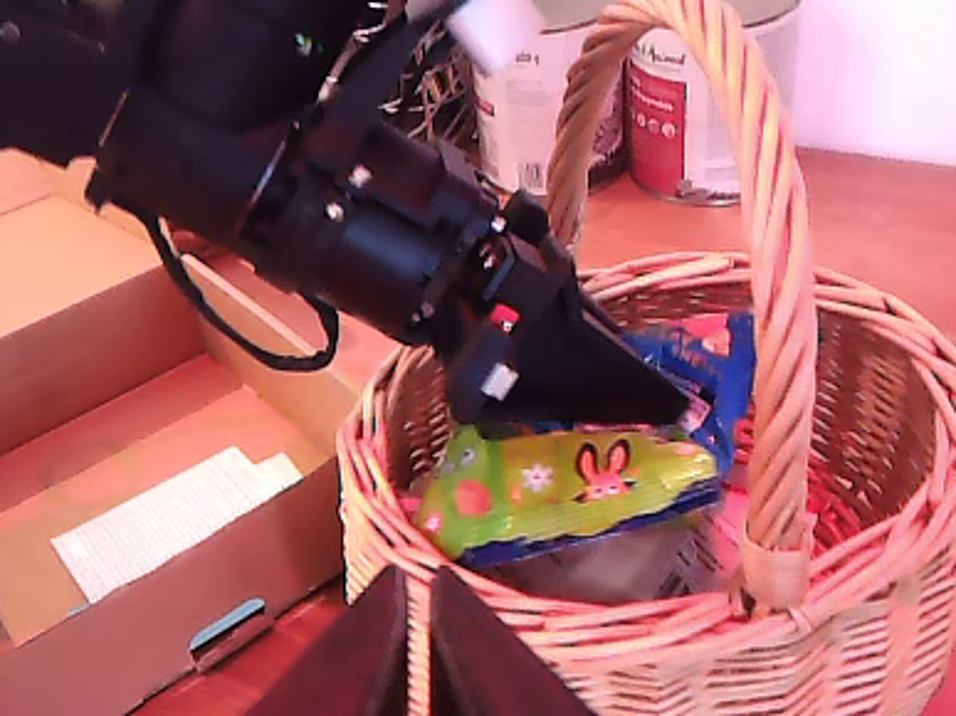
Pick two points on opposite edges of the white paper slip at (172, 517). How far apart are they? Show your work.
True size ≈ 11.5 cm
Opposite edges: (69, 572), (287, 457)
Size in pixels = √((287 - 69)² + (572 - 457)²) = 246 px
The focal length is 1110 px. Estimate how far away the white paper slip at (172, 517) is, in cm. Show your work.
Distance from the camera = focal length · true size / size in pixels = 1110 · 11.5 / 246 = 51.9 cm
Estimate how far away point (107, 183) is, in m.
0.314
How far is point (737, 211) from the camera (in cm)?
68.9
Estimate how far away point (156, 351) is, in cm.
62.1
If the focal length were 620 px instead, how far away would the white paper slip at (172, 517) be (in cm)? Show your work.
Distance from the camera = focal length · true size / size in pixels = 620 · 11.5 / 246 = 29.0 cm
